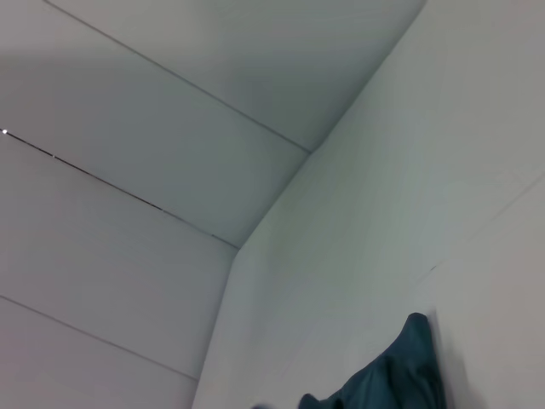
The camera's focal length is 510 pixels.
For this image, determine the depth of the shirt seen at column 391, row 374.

393 mm

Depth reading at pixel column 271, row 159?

1156 mm

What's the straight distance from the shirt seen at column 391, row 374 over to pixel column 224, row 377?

590 mm

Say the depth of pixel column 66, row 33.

1039 mm

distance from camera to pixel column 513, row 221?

407 mm

